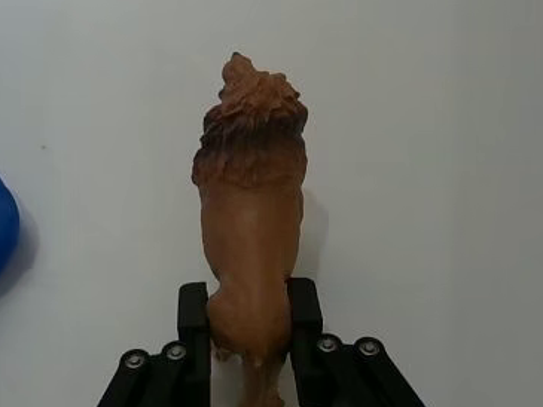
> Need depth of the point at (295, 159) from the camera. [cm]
16.2
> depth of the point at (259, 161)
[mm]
159
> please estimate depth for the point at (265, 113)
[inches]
6.2
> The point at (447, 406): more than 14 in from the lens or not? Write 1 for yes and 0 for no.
0
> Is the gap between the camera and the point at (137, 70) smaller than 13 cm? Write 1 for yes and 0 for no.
0
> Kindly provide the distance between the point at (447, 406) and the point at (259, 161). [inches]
3.8
